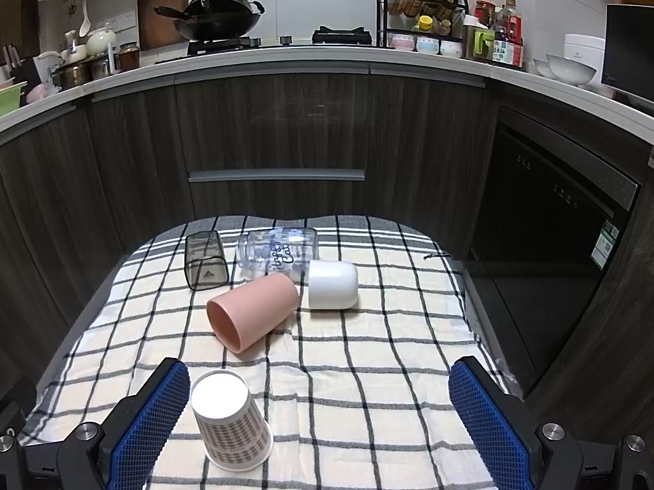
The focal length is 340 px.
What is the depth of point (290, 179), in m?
1.038
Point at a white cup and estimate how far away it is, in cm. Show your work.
Position in the image: (333, 282)
Edges: (308, 284), (357, 284)
Size in the image = 357 − 308 = 49 px
Actual size ≈ 6.3 cm
Distance = focal length × actual size ÷ size in the image = 340 × 6.3 ÷ 49 = 43.7 cm
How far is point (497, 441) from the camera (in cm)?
7.2
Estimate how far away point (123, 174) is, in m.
1.028
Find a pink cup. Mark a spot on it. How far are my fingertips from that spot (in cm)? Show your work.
Where the fingertips would meet: at (322, 358), depth ≈ 12.9 cm
Pink cup: at (248, 311), depth ≈ 37.6 cm
Forward = object depth − fingertip depth = 37.6 − 12.9 = 24.7 cm
Right of the fingertips ≈ -8.1 cm
Down from the fingertips ≈ 1.5 cm
Total distance = √(forward² + right² + down²) = √(24.7² + (-8.1)² + 1.5²) = 26.0 cm
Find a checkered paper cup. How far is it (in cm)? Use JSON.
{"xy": [236, 435], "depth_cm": 24.6}
